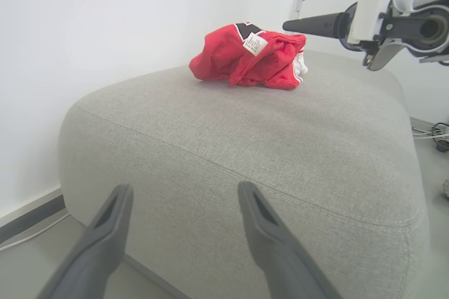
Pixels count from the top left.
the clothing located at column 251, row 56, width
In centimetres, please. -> 9.7 centimetres
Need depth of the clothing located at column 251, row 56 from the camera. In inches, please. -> 16.2 inches
